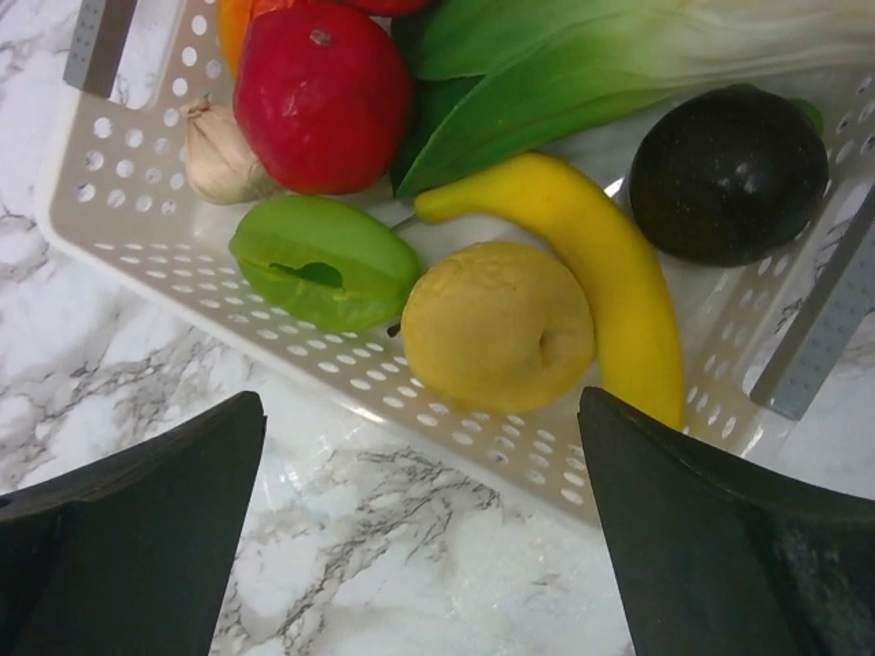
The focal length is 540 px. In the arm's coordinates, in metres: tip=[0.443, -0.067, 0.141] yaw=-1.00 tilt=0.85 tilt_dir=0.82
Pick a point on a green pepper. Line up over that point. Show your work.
Green pepper: at (315, 253)
Spot straight below the gripper: (462, 376)
Offset right in the picture: about -0.068 m
Offset up in the picture: about 0.050 m
Picture right, in the arm's axes = (cos(yaw), sin(yaw)) = (cos(-1.00), sin(-1.00)) = (0.540, -0.841)
Picture up, in the arm's axes = (-sin(yaw), cos(yaw)) = (0.841, 0.540)
Move = offset right * picture right + offset up * picture up = -0.068 * (0.540, -0.841) + 0.050 * (0.841, 0.540) = (0.005, 0.084) m
Goal = tip + move = (0.443, -0.067) + (0.005, 0.084) = (0.448, 0.017) m
Distance to move = sqrt(0.005^2 + 0.084^2) = 0.084 m
Lined up before moving (within 0.02 m)? 0.084 >= 0.02, so no
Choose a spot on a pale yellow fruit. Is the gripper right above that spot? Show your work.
Pale yellow fruit: at (496, 321)
Spot straight below the gripper: (462, 376)
Offset right in the picture: about 0.014 m
Offset up in the picture: about 0.021 m
Picture right, in the arm's axes = (cos(yaw), sin(yaw)) = (cos(-1.00), sin(-1.00)) = (0.540, -0.841)
Picture up, in the arm's axes = (-sin(yaw), cos(yaw)) = (0.841, 0.540)
Move = offset right * picture right + offset up * picture up = 0.014 * (0.540, -0.841) + 0.021 * (0.841, 0.540) = (0.025, 0.000) m
Goal = tip + move = (0.443, -0.067) + (0.025, 0.000) = (0.468, -0.067) m
Distance to move = sqrt(0.025^2 + 0.000^2) = 0.025 m
Lined up (within 0.02 m)? 0.025 >= 0.02, so no
